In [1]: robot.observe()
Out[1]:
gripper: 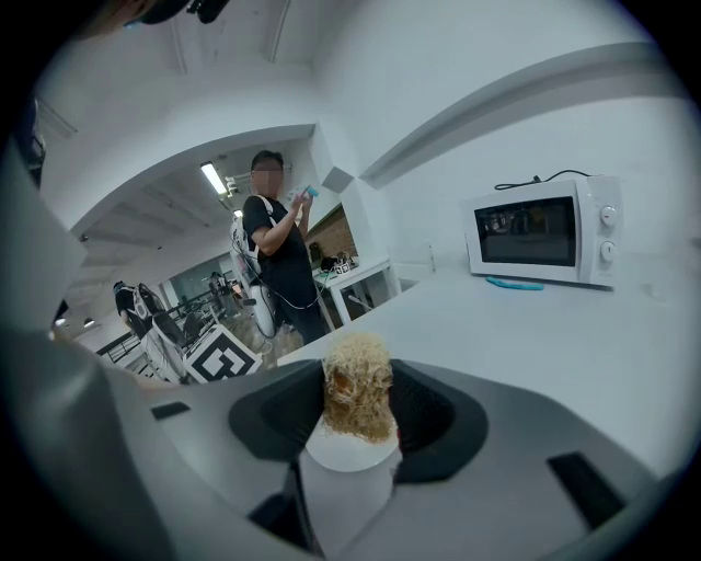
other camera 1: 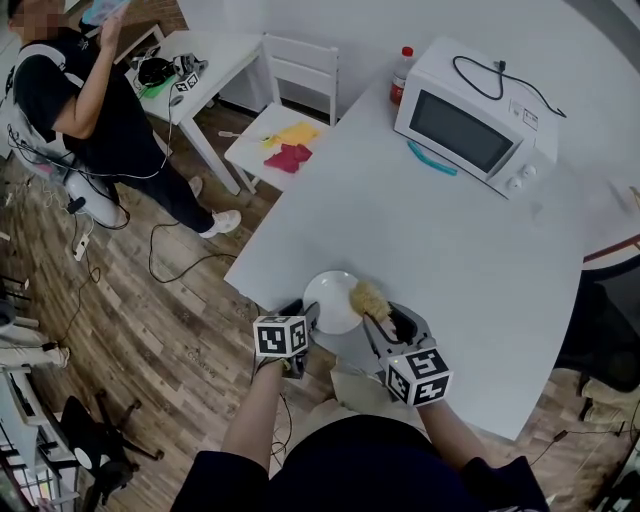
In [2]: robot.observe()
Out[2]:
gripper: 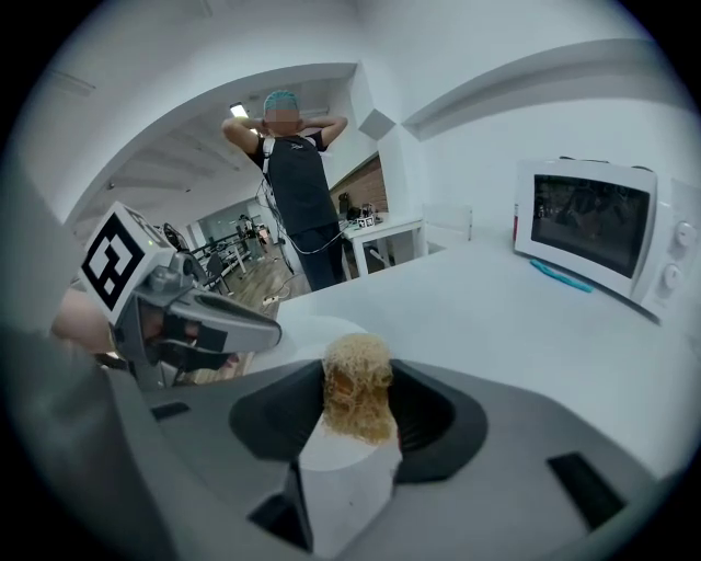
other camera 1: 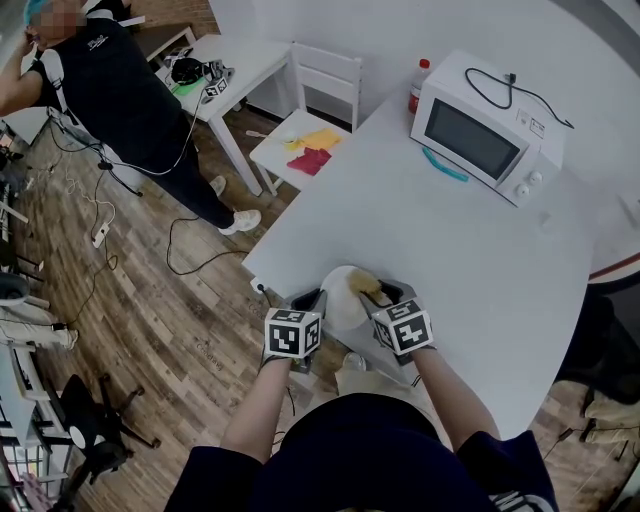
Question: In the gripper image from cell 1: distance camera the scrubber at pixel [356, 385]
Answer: 9.5 cm

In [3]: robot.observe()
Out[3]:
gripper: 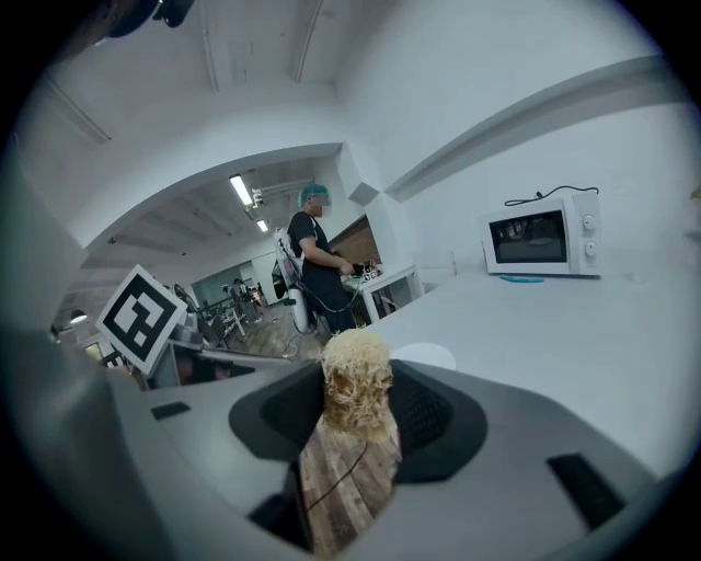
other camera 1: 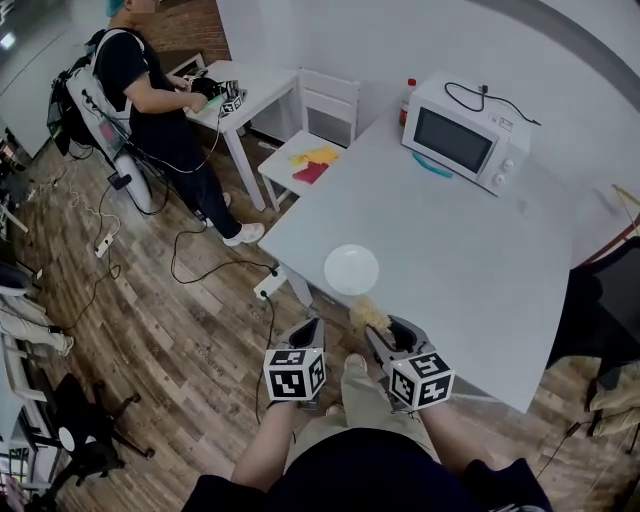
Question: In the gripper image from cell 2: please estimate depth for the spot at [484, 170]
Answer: 67.4 cm

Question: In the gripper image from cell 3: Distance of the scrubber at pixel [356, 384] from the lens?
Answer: 9.5 cm

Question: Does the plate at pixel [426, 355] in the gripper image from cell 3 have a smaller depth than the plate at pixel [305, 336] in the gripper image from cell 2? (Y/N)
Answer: N

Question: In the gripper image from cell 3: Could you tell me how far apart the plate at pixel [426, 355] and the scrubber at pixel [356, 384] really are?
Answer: 28.8 cm

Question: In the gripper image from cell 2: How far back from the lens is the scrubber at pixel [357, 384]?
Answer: 8.6 cm

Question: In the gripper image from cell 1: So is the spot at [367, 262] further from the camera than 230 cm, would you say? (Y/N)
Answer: N

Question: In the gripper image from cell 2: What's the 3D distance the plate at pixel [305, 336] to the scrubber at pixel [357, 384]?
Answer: 10.0 cm

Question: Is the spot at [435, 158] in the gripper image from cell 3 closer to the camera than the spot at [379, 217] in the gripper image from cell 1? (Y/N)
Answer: Y

